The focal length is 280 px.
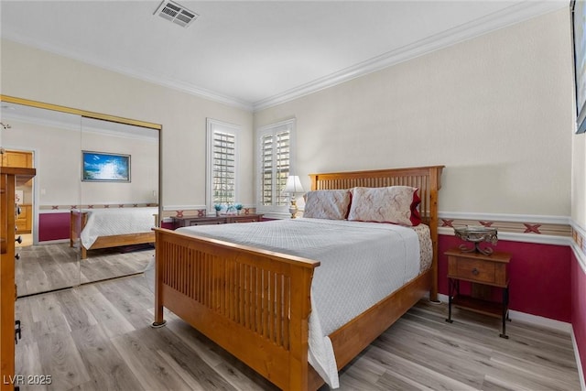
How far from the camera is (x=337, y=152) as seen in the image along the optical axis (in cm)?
396

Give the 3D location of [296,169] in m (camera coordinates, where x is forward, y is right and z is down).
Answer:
(4.50, 0.05, -0.42)

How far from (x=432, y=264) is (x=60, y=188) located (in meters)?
4.48

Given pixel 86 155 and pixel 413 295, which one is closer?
pixel 413 295

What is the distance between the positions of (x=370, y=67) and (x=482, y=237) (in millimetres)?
2406

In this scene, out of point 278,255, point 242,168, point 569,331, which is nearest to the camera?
point 278,255

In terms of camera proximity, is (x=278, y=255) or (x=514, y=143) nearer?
(x=278, y=255)

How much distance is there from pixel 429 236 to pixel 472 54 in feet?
6.26

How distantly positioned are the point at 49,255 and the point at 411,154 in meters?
4.67

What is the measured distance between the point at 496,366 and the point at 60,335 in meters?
3.19

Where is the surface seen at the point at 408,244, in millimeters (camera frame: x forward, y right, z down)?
(2430, 1018, 435)

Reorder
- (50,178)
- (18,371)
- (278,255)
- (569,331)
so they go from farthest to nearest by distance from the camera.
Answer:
(50,178)
(569,331)
(18,371)
(278,255)

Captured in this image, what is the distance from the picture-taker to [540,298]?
2404 millimetres

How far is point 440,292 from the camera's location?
2.96 m

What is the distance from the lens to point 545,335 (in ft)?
7.33

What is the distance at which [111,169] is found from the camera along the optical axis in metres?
3.78

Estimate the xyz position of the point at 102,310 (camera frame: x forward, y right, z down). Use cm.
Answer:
(265, -183, 111)

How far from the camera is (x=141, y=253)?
4105 millimetres

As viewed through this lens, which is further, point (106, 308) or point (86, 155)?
point (86, 155)

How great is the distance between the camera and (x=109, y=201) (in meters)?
3.80

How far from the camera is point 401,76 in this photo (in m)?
3.32

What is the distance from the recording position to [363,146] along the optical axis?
3.66 metres

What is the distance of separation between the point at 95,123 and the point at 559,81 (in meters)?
4.93
